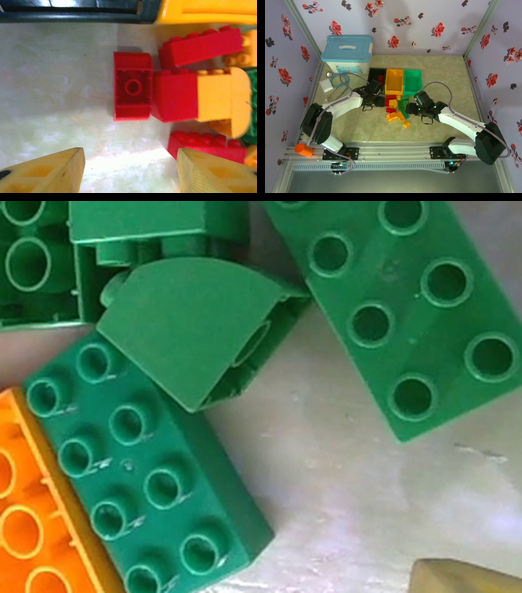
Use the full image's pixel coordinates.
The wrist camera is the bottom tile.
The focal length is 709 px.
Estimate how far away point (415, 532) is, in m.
0.157
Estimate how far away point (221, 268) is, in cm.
14.1
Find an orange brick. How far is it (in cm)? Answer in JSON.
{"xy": [28, 532], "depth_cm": 17.5}
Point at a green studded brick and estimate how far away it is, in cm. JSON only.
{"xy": [145, 472], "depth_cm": 16.1}
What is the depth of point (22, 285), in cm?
17.2
